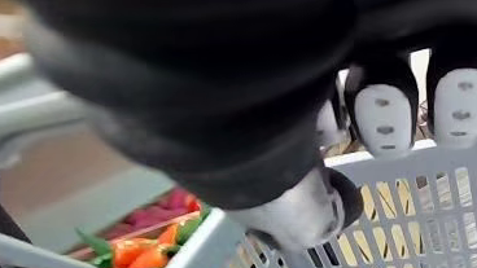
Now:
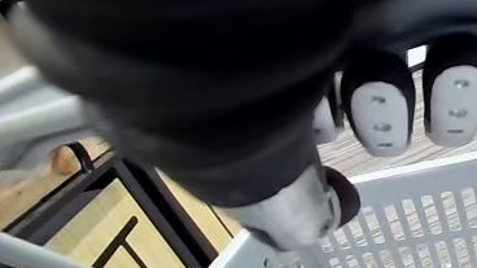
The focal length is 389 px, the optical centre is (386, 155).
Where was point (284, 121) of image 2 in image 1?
on the gripper
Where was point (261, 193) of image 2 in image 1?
on the gripper
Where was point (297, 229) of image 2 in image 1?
on the gripper
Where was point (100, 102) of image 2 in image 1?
on the gripper
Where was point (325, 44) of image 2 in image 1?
on the gripper
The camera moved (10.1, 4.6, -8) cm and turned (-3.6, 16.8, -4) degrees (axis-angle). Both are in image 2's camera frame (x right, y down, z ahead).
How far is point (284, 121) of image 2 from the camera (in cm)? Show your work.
In image 1: it moves with the camera, so can't triangulate
Estimated depth: about 6.3 cm
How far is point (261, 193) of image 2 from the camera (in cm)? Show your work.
In image 1: it moves with the camera, so can't triangulate
Estimated depth: about 7.3 cm
